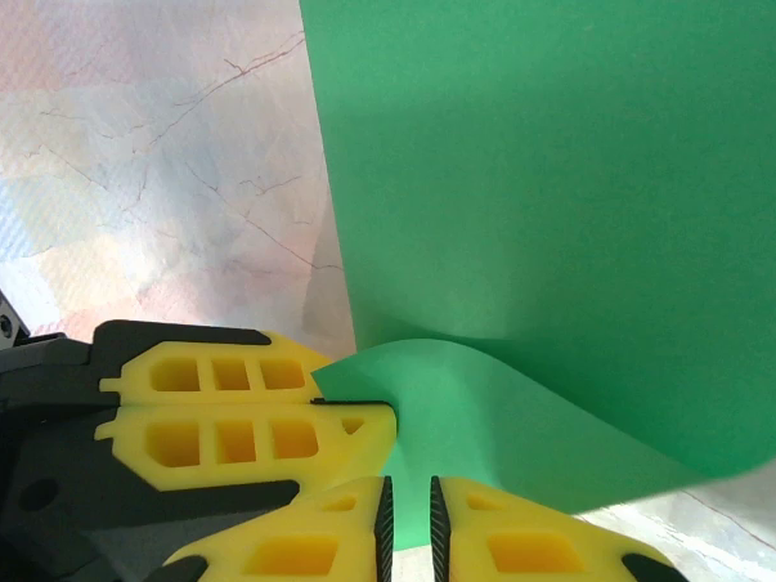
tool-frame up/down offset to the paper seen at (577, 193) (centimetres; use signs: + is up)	5.3
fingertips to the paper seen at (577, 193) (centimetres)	6.1
